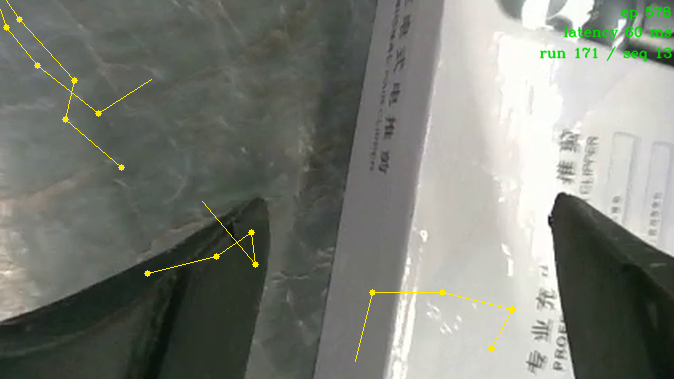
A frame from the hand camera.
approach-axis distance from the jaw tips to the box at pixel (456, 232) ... 24 millimetres
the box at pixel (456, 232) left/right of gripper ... right
